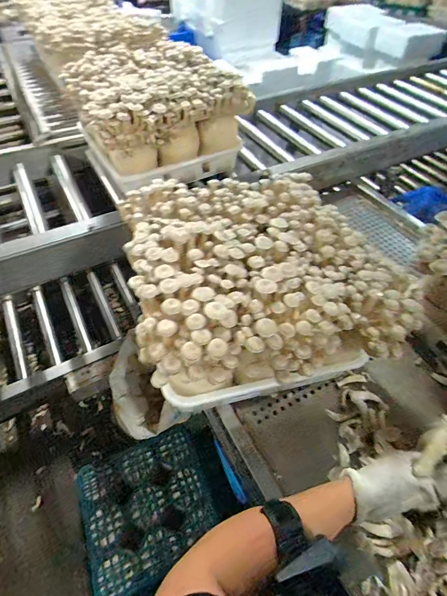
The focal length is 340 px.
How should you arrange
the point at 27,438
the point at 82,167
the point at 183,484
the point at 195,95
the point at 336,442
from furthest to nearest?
the point at 27,438, the point at 82,167, the point at 183,484, the point at 195,95, the point at 336,442

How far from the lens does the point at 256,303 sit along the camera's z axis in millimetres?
531

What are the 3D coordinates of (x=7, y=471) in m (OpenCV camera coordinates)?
(-0.943, 0.757, 1.478)

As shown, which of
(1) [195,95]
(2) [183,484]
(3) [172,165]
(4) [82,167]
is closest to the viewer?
(1) [195,95]

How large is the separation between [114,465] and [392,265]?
1.17 meters

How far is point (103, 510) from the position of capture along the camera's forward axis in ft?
3.83

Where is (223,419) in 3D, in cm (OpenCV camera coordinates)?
(0.1, 25.2, 70.4)

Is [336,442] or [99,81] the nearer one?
[336,442]

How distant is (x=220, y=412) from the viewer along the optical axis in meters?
0.71

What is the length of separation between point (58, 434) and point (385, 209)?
172.5 cm

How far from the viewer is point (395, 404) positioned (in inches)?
31.05

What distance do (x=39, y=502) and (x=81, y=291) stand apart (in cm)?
94.5

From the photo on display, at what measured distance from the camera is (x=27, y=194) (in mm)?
1108

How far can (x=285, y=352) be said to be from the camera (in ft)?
1.77

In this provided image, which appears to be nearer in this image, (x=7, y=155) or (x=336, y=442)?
(x=336, y=442)

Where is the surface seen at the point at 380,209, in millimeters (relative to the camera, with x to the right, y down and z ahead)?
(606, -343, 1312)

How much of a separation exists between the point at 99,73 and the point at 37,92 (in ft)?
3.93

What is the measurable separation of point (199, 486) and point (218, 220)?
39.48 inches

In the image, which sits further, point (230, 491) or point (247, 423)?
point (230, 491)

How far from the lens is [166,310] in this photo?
0.48m

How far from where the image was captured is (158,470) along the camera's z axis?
1.25m

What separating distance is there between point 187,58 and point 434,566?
137.5 cm

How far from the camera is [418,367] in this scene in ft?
2.71
